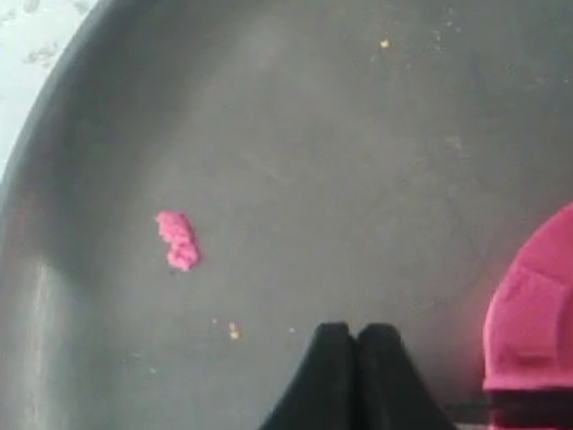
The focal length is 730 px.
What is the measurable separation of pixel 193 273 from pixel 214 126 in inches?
1.41

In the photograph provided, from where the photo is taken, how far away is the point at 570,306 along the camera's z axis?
13.8 centimetres

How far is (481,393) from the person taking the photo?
0.150m

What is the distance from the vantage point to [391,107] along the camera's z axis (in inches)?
6.78

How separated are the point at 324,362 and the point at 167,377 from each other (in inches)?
2.85

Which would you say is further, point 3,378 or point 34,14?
point 34,14

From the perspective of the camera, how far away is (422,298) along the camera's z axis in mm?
160

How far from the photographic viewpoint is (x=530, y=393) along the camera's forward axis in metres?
0.136

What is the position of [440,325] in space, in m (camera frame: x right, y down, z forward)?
(0.033, 0.024, 0.157)

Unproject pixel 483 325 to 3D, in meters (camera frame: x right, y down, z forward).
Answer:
(0.042, 0.024, 0.155)

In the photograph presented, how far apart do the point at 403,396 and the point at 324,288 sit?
74mm

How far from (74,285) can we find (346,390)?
9.4 centimetres

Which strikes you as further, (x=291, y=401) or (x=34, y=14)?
(x=34, y=14)

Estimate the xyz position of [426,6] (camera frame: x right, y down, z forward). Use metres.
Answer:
(0.035, -0.052, 0.178)

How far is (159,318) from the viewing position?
0.551ft

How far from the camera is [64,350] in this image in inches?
6.53

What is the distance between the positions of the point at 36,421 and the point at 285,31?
10.5cm

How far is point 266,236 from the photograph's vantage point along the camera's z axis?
0.169 meters

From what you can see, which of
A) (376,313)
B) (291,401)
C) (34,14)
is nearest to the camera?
(291,401)

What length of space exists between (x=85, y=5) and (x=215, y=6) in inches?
1.61

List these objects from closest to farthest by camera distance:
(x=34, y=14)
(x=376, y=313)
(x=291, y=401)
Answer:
(x=291, y=401), (x=376, y=313), (x=34, y=14)

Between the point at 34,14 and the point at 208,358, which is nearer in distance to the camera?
the point at 208,358

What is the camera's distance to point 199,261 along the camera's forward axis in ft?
0.556
